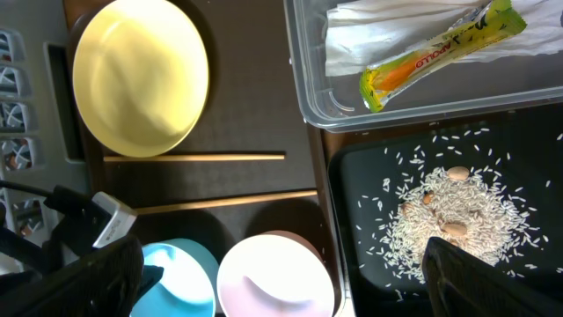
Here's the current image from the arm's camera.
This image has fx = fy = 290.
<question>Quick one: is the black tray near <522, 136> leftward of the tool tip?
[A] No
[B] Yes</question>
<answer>[A]</answer>
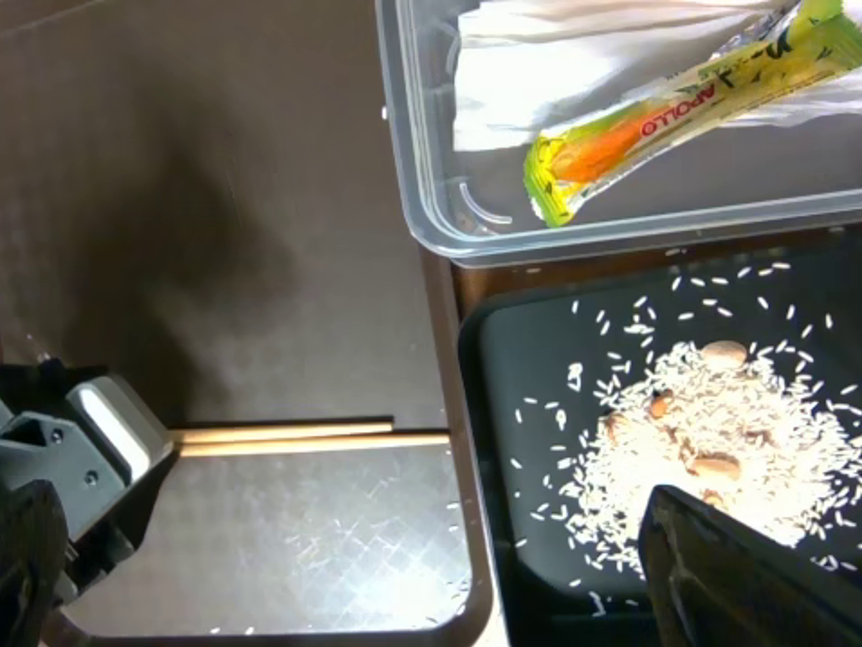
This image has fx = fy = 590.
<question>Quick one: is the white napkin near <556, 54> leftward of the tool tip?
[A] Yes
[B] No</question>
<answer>[B]</answer>
